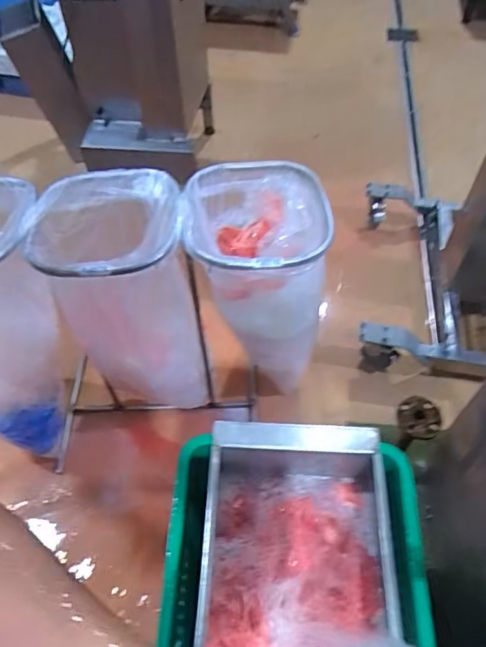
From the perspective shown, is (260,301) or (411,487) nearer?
(411,487)

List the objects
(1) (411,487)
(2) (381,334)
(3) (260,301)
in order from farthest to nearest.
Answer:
1. (2) (381,334)
2. (3) (260,301)
3. (1) (411,487)

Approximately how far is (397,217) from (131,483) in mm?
1706

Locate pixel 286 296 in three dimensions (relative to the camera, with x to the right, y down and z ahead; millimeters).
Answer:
(99, -61, 1111)

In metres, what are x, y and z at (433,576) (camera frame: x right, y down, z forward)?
(0.444, 0.590, 1.144)

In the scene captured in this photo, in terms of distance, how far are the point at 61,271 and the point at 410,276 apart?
1.622m

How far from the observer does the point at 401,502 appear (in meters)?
0.720

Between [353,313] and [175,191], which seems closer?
[175,191]

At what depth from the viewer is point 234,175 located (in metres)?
1.252

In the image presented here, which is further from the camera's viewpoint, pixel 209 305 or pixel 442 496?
pixel 209 305

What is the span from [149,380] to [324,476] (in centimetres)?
71.3

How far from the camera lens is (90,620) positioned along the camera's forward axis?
1.055ft

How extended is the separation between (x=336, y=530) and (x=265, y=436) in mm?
194

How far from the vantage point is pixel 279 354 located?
1.450 m

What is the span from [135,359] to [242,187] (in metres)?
0.542

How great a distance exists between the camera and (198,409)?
1666 millimetres

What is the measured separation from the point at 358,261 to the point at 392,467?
1.632m

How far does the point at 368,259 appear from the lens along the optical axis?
223.2 centimetres

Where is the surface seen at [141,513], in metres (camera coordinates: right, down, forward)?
(-0.308, 0.577, 1.496)

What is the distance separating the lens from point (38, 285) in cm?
123.2

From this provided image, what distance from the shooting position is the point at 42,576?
13.14 inches

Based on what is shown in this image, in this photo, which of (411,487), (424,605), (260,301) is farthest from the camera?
(260,301)

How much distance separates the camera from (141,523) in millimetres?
1472
